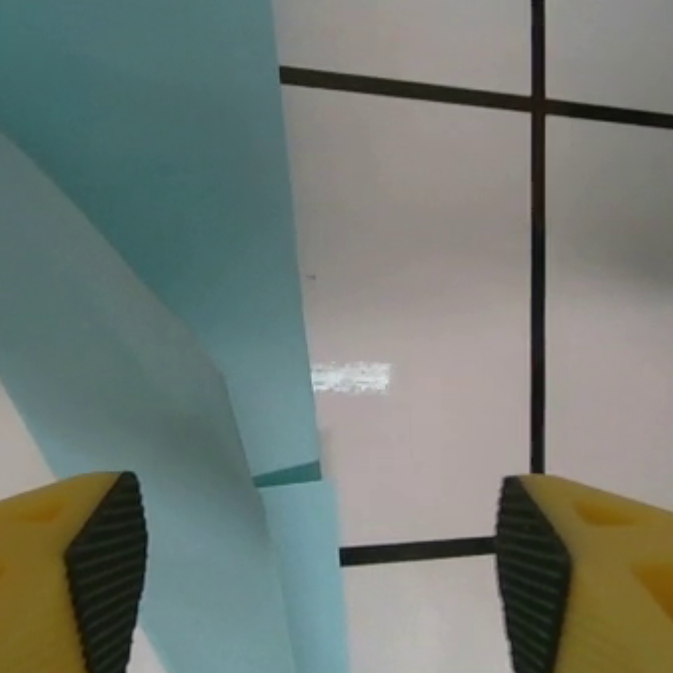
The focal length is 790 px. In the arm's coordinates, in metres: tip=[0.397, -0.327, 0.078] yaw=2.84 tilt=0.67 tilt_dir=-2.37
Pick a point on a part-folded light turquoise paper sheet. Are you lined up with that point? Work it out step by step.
Part-folded light turquoise paper sheet: at (66, 102)
Where the gripper would land if lowered vertically: (199, 431)
Error right in the image ~ -0.028 m
Error up in the image ~ 0.064 m
Image right, in the arm's axes = (cos(yaw), sin(yaw)) = (cos(2.84), sin(2.84)) = (-0.955, 0.297)
Image up, in the arm's axes = (-sin(yaw), cos(yaw)) = (-0.297, -0.955)
Move = error right * image right + error up * image up = -0.028 * (-0.955, 0.297) + 0.064 * (-0.297, -0.955) = (0.008, -0.069) m
Goal = tip + move = (0.397, -0.327) + (0.008, -0.069) = (0.405, -0.396) m
Length of the move = sqrt(0.008**2 + (-0.069)**2) = 0.069 m
Lined up (within 0.02 m)? 0.069 >= 0.02, so no
